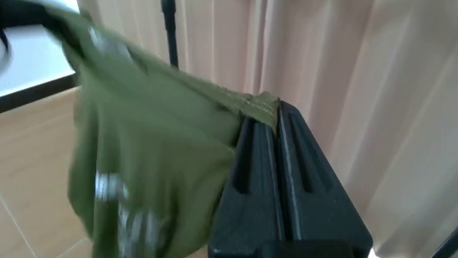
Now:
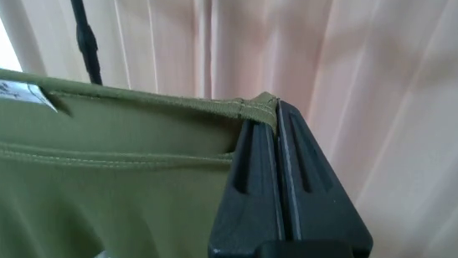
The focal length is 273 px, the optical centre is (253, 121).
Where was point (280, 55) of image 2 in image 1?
[329, 23]
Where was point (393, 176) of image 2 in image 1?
[430, 140]
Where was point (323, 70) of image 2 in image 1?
[370, 37]
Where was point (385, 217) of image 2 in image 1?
[418, 180]
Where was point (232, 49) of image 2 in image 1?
[285, 17]
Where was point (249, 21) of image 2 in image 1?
out of view
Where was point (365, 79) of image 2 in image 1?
[409, 45]
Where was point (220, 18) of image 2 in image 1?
out of view
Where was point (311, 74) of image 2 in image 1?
[357, 40]
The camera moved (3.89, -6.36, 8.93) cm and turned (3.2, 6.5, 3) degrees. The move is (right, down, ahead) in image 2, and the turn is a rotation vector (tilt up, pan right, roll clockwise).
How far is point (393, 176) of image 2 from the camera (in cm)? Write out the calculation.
Match in image 1: (430, 140)
Lens distortion: small
With the camera's turn undone = (430, 140) rotated by (-3.2, -6.5, -3) degrees = (391, 146)
Shift in y = 146 − 176 = -30 px
Pixels from centre = 146 − 121 = 25 px
Depth = (focal length × move down − pixels from centre × move ahead) / shift = (273 × (-6.36) − 25 × 8.93) / (-30) = (-1736.28 − 223.25) / (-30) = -1959.53 / (-30) = 65.3 cm
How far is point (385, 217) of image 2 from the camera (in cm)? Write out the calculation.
Match in image 1: (418, 180)
Lens distortion: small
With the camera's turn undone = (418, 180) rotated by (-3.2, -6.5, -3) degrees = (383, 185)
Shift in y = 185 − 217 = -32 px
Pixels from centre = 185 − 121 = 64 px
Depth = (focal length × move down − pixels from centre × move ahead) / shift = (273 × (-6.36) − 64 × 8.93) / (-32) = (-1736.28 − 571.52) / (-32) = -2307.8 / (-32) = 72.1 cm
